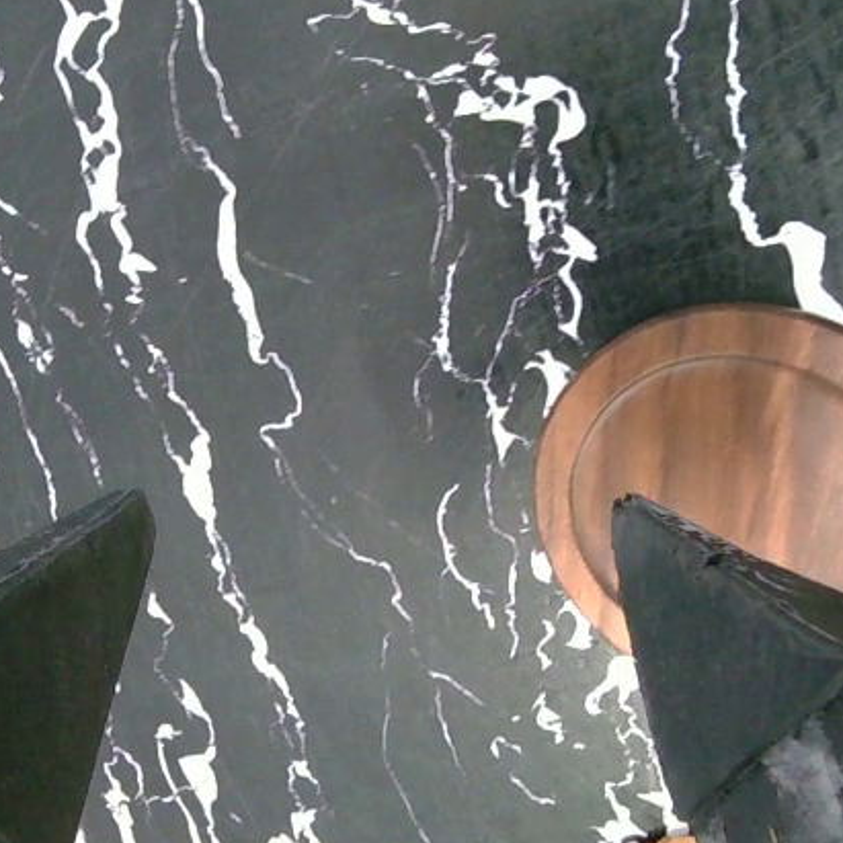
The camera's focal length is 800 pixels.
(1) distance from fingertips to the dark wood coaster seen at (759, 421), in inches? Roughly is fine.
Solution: 3 inches
